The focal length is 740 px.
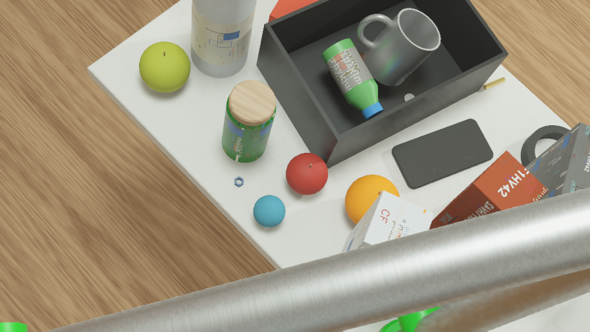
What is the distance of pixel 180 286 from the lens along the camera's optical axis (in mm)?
1657

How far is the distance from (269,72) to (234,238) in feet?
2.242

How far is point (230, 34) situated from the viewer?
1.019m

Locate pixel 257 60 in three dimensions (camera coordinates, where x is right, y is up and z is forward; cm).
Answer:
(-5.7, 16.1, 113.7)

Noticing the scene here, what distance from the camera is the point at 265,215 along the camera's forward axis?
40.31 inches

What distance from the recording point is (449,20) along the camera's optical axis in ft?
3.827

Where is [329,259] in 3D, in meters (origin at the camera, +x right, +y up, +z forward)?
(0.020, -0.053, 0.418)

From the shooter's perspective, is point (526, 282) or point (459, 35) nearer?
point (526, 282)

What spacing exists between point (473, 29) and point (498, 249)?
2.580 ft

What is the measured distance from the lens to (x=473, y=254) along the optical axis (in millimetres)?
397

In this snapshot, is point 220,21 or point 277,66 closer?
point 220,21

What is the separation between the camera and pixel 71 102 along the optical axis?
1.777m

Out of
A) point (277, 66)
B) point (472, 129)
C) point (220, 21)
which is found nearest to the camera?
point (220, 21)

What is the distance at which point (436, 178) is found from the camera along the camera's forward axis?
1118 millimetres

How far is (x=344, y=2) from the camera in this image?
1108mm

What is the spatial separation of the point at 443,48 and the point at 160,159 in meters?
0.805

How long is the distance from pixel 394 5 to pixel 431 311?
0.551 meters

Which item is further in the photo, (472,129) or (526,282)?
(472,129)

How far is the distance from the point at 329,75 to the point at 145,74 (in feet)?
0.934

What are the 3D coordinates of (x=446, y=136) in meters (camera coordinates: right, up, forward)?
(0.235, 0.045, 1.146)

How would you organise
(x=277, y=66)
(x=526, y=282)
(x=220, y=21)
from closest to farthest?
(x=526, y=282)
(x=220, y=21)
(x=277, y=66)

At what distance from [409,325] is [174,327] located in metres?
0.537

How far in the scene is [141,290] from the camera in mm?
1642
